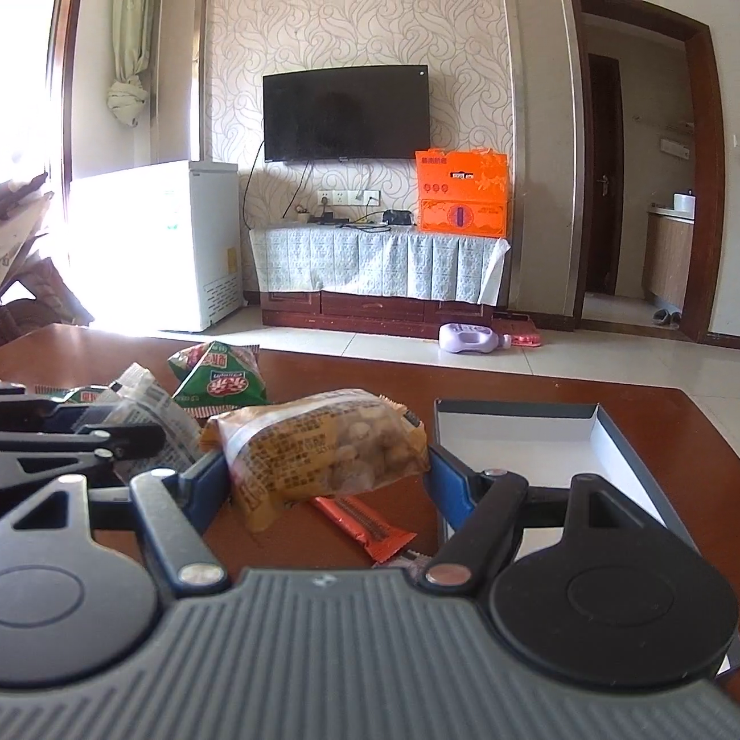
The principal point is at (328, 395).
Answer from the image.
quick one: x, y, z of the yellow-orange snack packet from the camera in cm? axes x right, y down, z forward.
(0.3, 2.5, 11.4)
